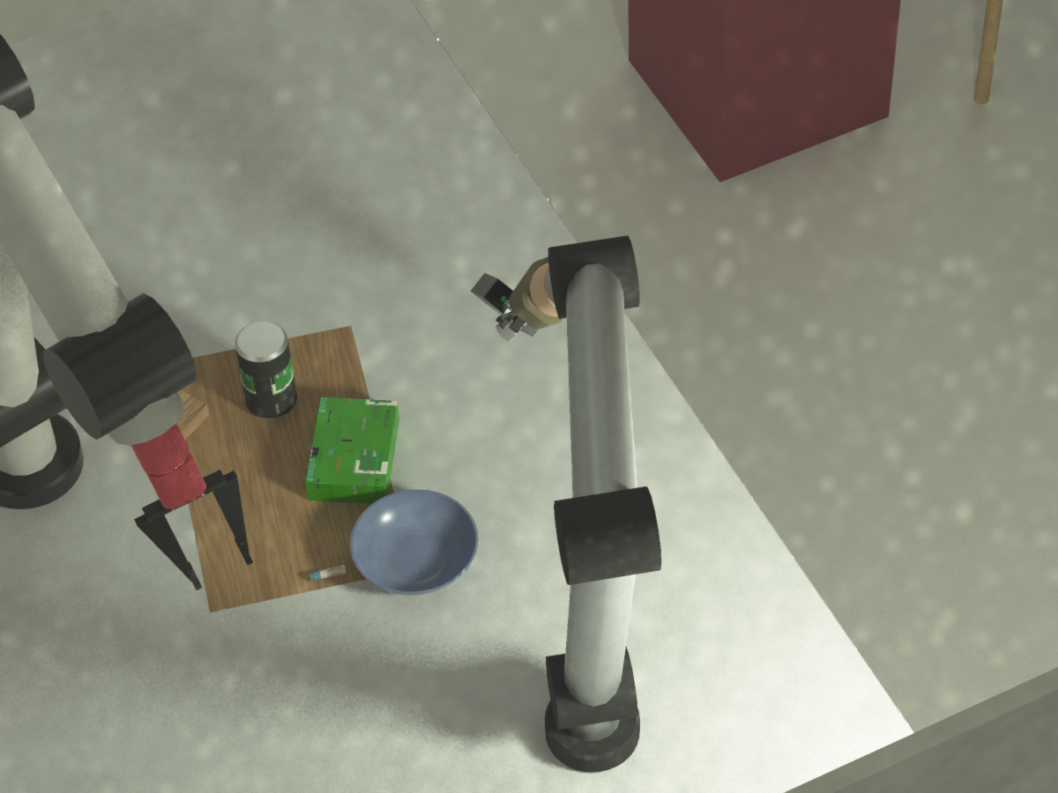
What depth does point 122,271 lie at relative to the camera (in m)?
3.554

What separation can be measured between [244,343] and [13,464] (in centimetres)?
32.1

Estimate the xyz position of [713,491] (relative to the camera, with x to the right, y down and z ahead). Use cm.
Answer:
(22.8, 11.7, 329.4)

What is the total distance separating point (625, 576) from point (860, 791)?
361 mm

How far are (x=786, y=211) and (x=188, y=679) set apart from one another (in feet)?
6.292

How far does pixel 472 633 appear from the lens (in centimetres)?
317.3

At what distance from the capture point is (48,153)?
3.697 meters

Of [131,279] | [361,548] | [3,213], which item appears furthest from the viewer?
[131,279]

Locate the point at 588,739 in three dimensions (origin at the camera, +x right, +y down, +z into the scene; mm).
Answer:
(68, 391, 3033)

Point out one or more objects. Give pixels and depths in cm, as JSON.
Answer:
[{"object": "battery", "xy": [328, 573], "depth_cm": 322.3}, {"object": "bowl", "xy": [413, 542], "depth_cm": 325.4}]

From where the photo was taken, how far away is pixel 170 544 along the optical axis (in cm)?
279.9

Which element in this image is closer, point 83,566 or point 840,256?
point 83,566

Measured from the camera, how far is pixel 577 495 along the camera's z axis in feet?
8.560

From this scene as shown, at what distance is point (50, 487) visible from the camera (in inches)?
129.61

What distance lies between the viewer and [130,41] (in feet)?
12.572

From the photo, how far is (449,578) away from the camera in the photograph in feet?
10.522

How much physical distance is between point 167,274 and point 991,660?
4.740 feet

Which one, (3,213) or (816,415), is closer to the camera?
(3,213)
